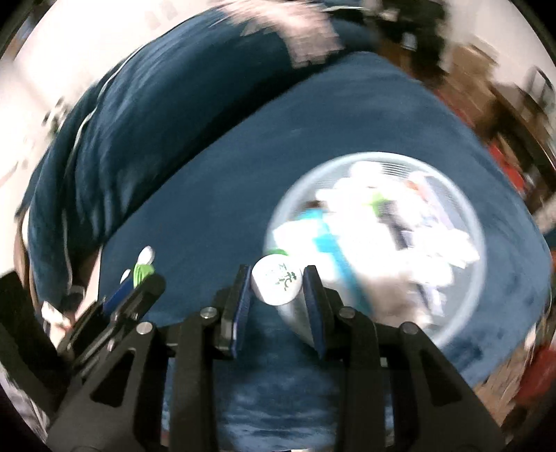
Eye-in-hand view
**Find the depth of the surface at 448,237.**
About 17.2 cm.

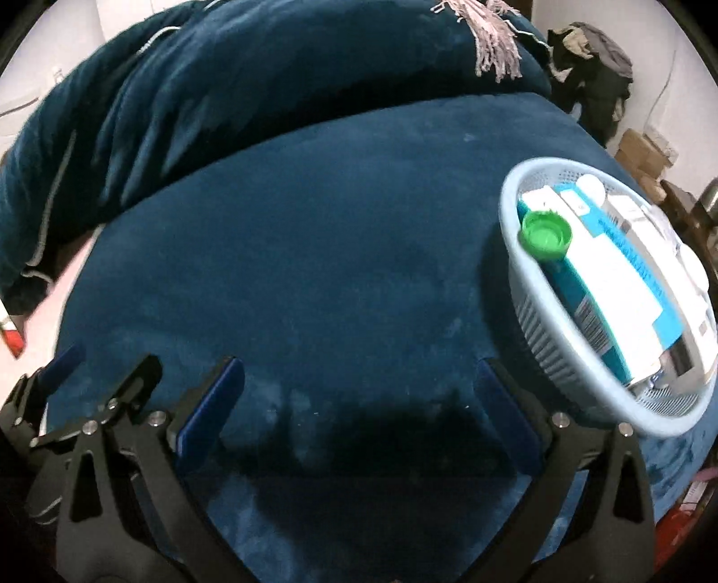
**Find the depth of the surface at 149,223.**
About 32.7 cm.

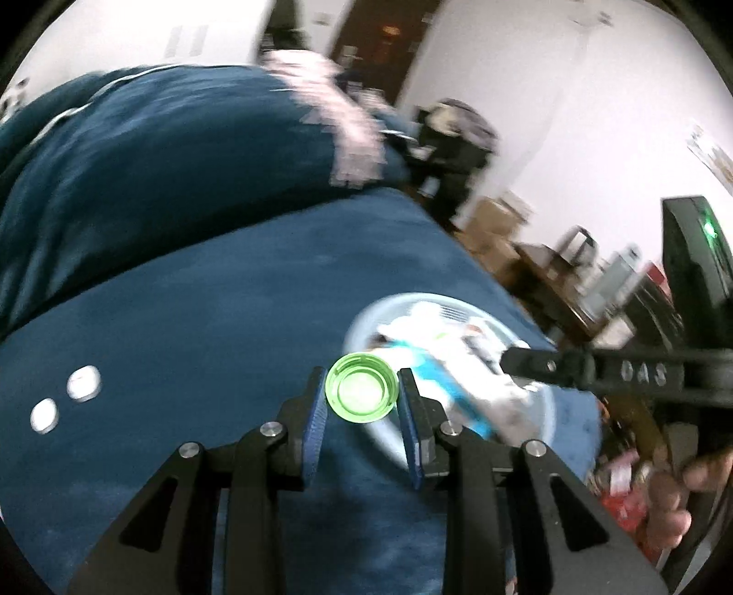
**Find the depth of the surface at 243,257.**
About 43.9 cm.

